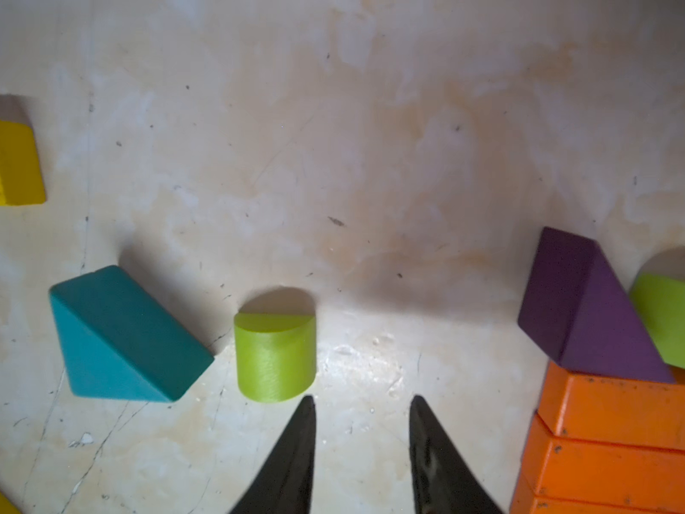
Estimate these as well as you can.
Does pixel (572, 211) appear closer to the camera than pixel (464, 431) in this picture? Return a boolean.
True
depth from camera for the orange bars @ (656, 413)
11.3 cm.
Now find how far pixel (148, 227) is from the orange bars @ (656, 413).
22.6 cm.
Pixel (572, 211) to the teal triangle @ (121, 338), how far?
18.6 cm.
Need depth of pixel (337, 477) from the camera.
14.9 cm.
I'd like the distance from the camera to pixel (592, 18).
10.0 cm.
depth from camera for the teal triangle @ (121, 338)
11.6 cm.
